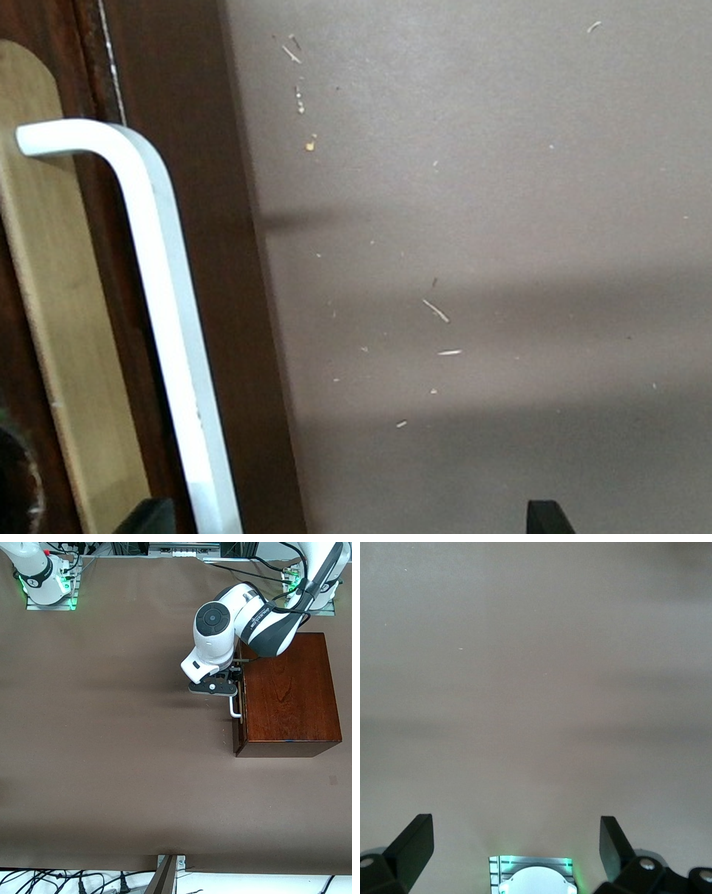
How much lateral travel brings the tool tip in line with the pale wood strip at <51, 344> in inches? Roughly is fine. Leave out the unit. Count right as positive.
-3
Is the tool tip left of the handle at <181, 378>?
no
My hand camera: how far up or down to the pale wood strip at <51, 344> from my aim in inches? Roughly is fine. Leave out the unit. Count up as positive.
2
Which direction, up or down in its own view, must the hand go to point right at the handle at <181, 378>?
up
